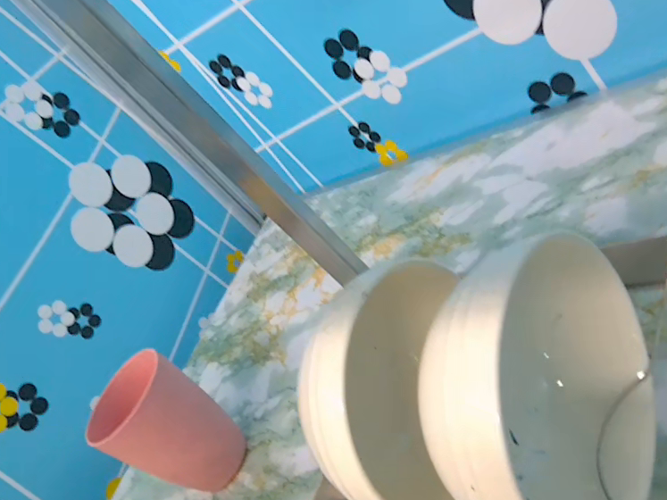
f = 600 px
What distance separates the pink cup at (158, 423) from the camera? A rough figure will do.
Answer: 44 cm or so.
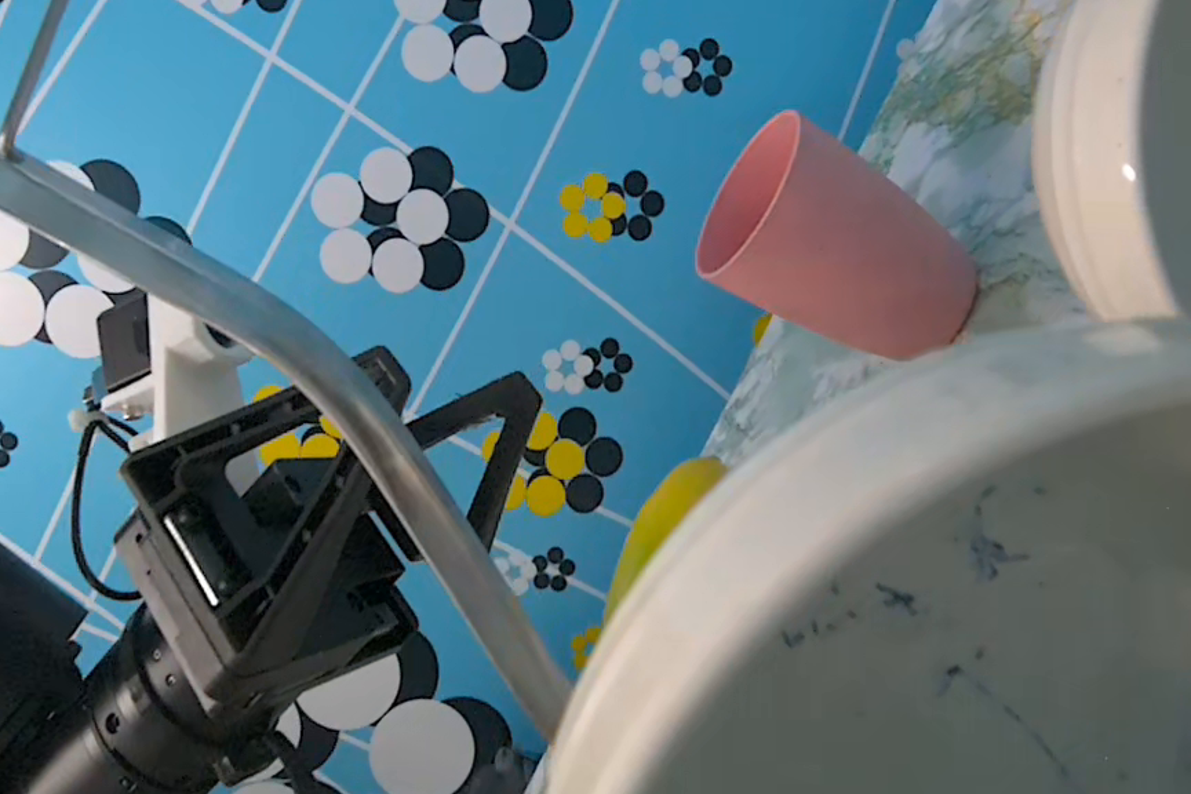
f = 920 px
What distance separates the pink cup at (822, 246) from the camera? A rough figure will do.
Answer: 38 cm or so.
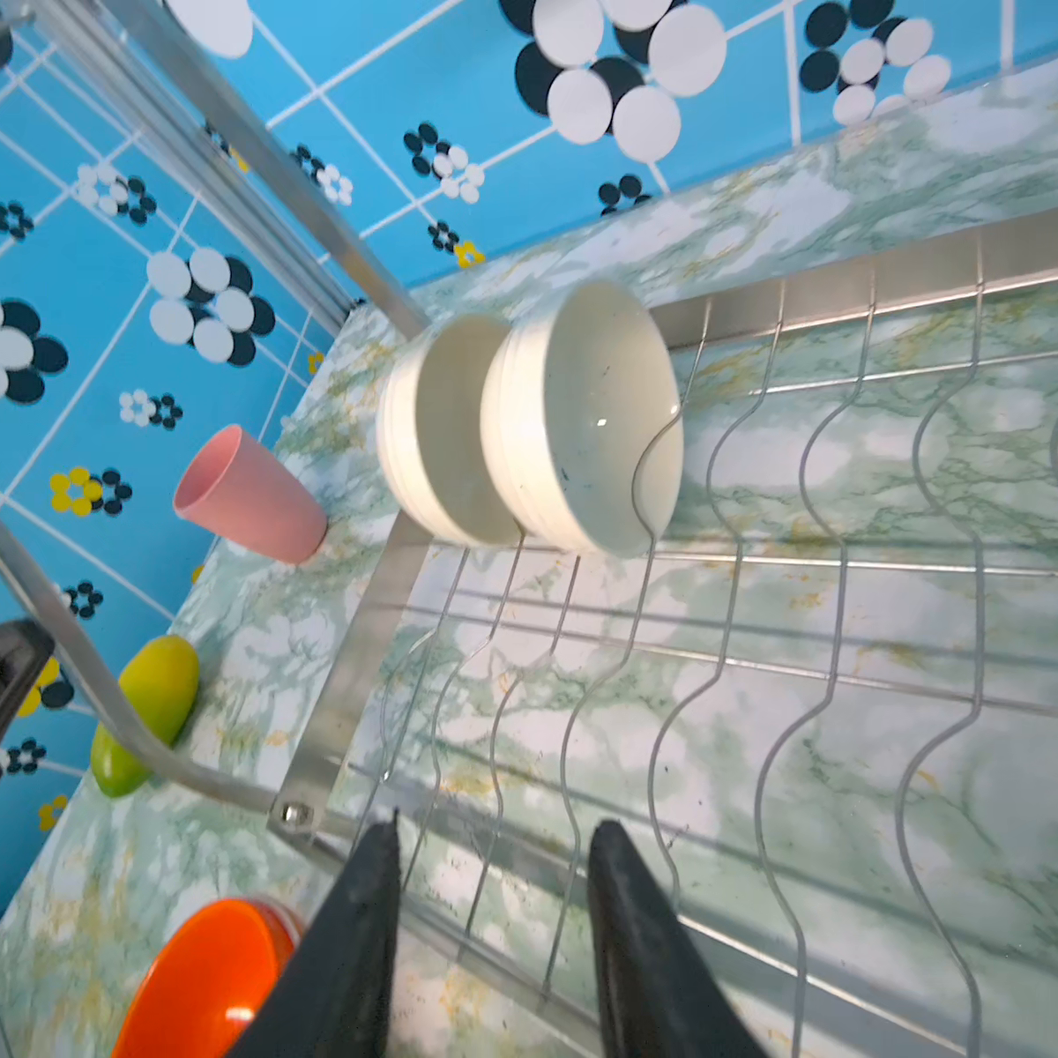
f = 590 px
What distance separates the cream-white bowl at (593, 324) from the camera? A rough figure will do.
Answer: 26 cm or so.
